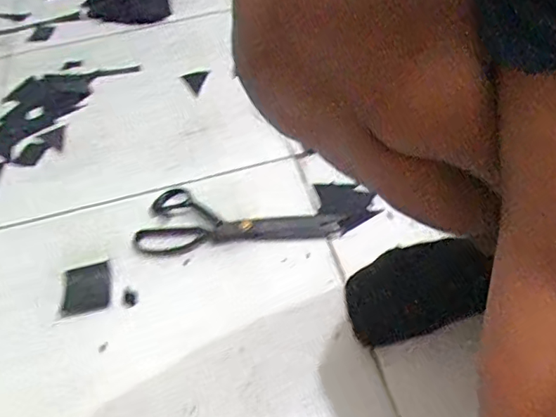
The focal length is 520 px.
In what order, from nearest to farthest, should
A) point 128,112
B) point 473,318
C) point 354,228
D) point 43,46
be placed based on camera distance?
1. point 473,318
2. point 354,228
3. point 128,112
4. point 43,46

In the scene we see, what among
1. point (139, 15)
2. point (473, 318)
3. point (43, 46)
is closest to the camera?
point (473, 318)

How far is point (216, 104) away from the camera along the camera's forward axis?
768 mm

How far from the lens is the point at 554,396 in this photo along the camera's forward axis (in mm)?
225

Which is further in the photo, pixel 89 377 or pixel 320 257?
pixel 320 257

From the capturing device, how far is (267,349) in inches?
20.13

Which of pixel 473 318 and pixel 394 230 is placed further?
pixel 394 230

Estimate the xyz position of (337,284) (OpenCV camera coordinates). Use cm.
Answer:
(6.4, 8.1, 55.3)

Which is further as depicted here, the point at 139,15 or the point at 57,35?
the point at 139,15

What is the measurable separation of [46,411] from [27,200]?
0.280 metres

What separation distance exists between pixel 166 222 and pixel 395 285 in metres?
0.277

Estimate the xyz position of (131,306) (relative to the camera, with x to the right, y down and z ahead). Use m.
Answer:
(-0.156, 0.105, 0.560)

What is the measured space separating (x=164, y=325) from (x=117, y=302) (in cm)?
6.3

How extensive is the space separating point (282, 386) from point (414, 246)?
0.203 meters

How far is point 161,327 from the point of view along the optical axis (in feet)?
1.775

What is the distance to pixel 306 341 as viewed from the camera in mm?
513

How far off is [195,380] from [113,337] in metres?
0.105

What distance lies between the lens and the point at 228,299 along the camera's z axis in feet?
1.811

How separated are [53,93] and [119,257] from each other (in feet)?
1.086

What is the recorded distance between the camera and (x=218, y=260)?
1.920ft

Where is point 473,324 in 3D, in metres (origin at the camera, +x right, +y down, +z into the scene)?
(0.186, 0.111, 0.485)

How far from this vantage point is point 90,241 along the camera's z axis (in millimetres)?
611

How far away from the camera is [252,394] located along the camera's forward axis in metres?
0.485
